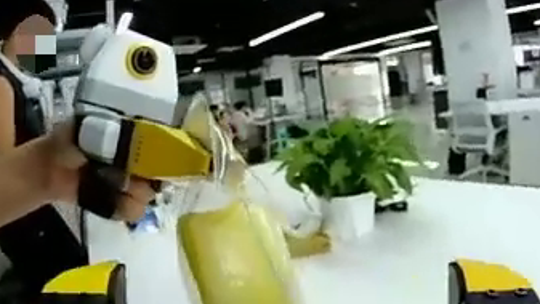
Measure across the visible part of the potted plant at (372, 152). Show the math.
Real size ≈ 28.4 cm
Endpoints: (321, 195), (406, 124)
Size in the image = √((406 - 321)² + (195 - 124)²) = 111 px
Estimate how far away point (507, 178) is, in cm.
278.3
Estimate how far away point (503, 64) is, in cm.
458.2
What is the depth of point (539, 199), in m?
0.76
